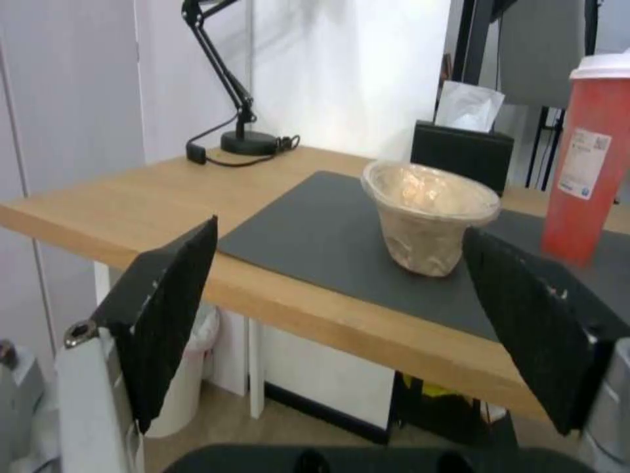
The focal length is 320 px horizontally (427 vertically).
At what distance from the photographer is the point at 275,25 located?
90.7 cm

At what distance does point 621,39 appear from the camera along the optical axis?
2059 mm

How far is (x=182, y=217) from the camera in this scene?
0.430 m

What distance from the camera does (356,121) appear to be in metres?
0.890

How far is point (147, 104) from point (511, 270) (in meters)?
1.201

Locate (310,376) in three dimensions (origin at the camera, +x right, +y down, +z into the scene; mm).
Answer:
(-15, 373, 1173)

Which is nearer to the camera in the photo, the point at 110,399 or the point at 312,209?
the point at 110,399

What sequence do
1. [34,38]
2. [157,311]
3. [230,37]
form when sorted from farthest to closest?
1. [230,37]
2. [34,38]
3. [157,311]

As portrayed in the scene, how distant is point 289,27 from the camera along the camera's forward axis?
896 millimetres

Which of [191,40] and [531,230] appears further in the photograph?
[191,40]

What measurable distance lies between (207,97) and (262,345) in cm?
66.2

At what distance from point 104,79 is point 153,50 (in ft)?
0.559

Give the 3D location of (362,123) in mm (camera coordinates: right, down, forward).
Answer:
(135, -245, 886)

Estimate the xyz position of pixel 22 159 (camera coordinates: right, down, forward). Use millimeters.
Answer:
(-672, -141, 725)

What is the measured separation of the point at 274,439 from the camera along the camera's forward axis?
111.1 cm

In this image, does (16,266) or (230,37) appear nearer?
(16,266)

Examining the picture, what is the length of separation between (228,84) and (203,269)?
0.750m

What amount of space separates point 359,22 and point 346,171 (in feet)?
1.094

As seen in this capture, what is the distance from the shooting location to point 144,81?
3.443ft

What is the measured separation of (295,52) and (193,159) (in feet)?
1.381

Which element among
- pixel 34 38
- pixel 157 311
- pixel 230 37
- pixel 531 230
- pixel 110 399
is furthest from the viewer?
pixel 230 37

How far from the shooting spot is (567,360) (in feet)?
0.265

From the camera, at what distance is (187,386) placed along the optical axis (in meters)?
1.055
